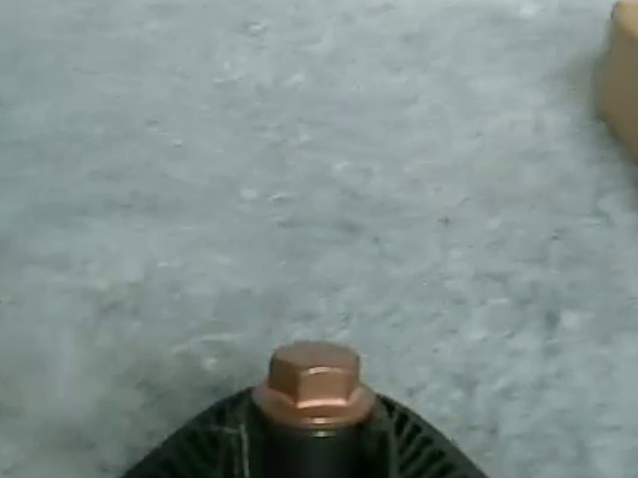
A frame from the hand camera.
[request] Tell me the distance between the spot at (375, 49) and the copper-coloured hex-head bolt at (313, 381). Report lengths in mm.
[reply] 302
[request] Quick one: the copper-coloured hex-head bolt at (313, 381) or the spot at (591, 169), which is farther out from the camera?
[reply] spot at (591, 169)
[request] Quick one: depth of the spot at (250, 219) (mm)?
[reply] 296
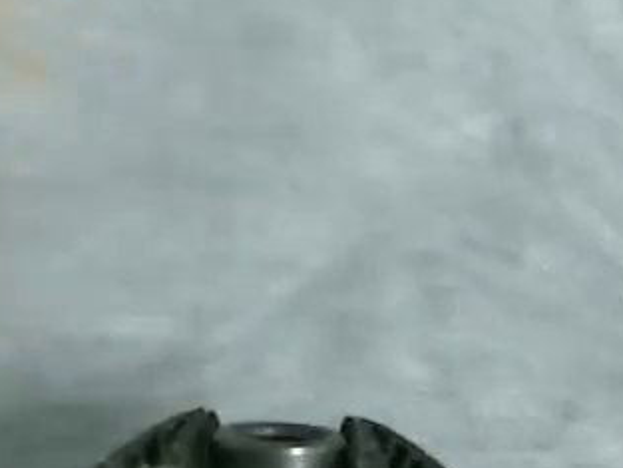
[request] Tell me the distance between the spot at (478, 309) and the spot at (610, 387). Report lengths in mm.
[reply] 31
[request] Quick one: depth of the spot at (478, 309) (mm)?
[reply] 184
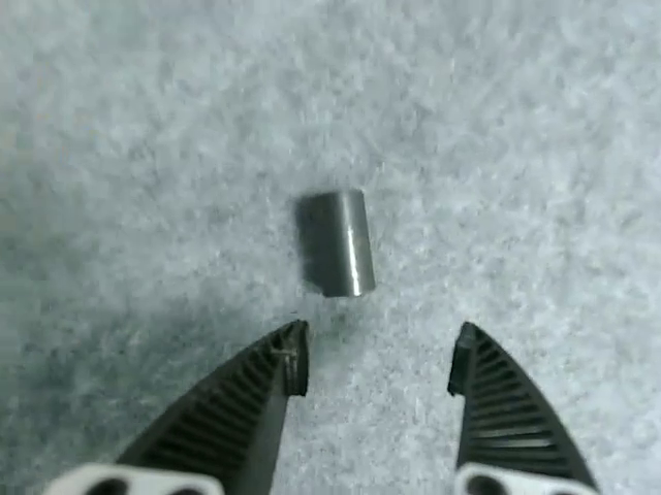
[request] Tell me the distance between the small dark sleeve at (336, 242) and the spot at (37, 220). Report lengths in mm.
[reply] 104
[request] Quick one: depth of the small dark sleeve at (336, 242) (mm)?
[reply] 148
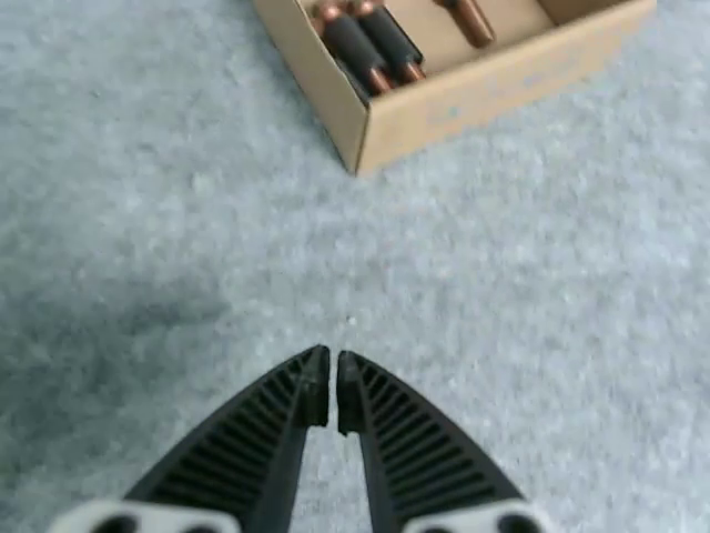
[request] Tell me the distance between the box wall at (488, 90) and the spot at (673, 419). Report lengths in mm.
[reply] 170
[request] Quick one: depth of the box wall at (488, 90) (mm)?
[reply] 234
